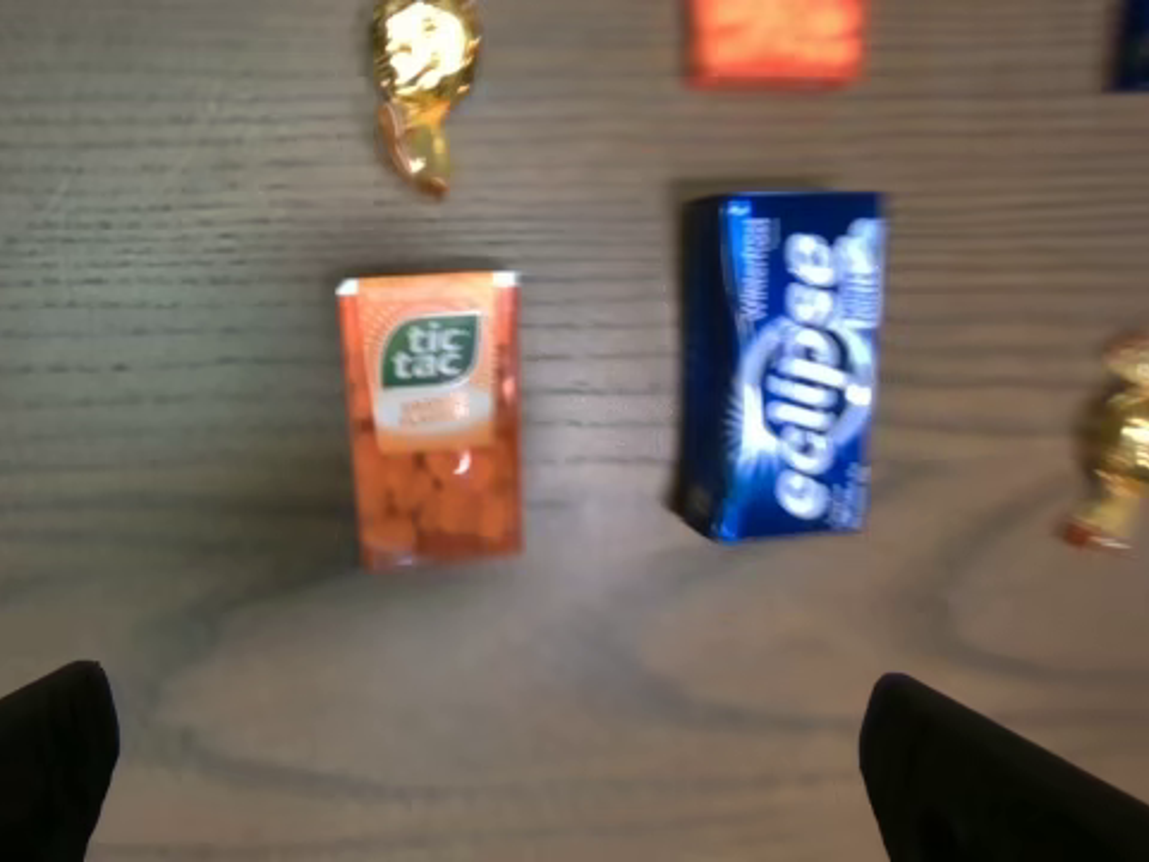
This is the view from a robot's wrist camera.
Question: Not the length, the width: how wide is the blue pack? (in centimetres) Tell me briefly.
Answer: Just about 4.2 cm.

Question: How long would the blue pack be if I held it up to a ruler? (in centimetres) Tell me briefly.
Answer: Around 7.5 cm, longest side.

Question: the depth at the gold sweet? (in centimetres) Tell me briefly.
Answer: Approximately 15.8 cm.

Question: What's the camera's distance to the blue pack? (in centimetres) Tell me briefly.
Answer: 16.8 cm from the camera.

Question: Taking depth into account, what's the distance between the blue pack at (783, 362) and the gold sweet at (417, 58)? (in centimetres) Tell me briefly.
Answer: Best guess: 10.0 cm.

